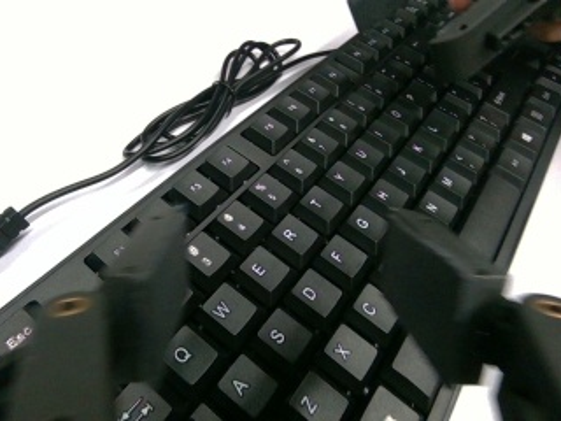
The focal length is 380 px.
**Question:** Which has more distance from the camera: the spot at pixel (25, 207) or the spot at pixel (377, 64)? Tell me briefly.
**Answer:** The spot at pixel (377, 64), by depth.

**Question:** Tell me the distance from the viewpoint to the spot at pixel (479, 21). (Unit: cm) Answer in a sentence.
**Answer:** It's 15.6 cm away.

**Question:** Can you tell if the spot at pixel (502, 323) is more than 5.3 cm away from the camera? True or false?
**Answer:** True.

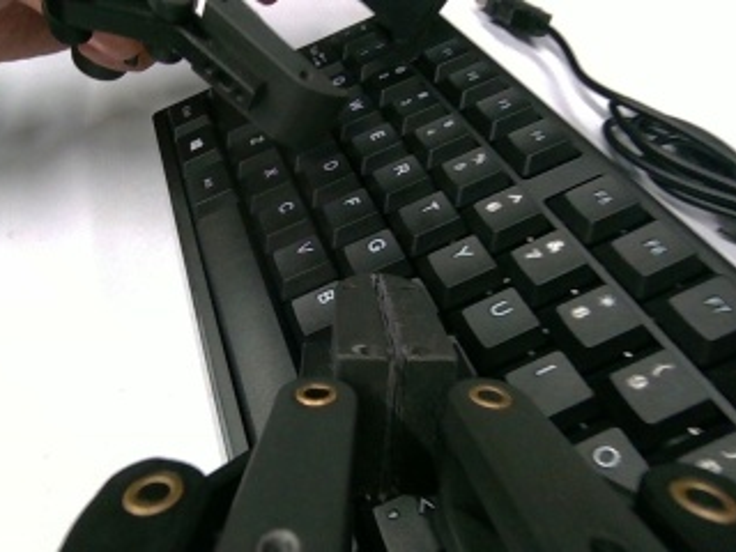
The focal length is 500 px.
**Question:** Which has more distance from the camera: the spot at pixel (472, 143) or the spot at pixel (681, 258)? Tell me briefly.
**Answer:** The spot at pixel (472, 143), by depth.

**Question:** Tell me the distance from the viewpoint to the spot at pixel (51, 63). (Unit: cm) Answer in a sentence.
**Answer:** It's 27.8 cm away.

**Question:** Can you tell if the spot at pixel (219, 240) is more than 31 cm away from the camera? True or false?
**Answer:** False.

